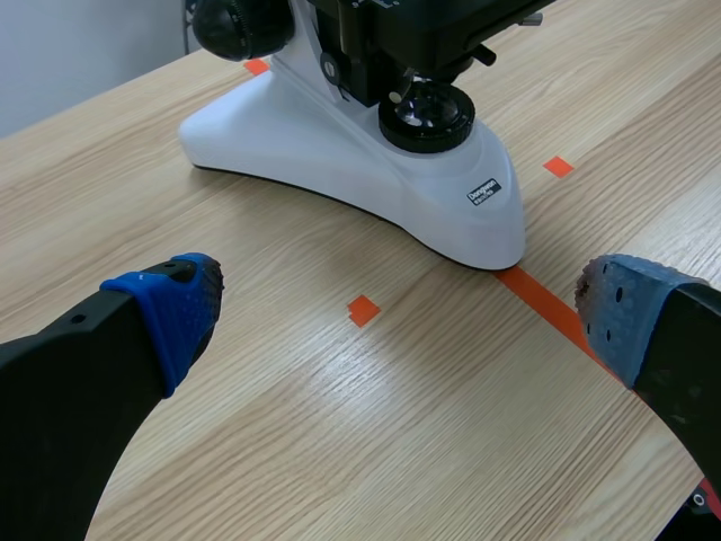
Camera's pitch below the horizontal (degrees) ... 56
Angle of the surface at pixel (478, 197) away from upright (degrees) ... 69
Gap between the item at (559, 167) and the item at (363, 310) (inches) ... 7.7
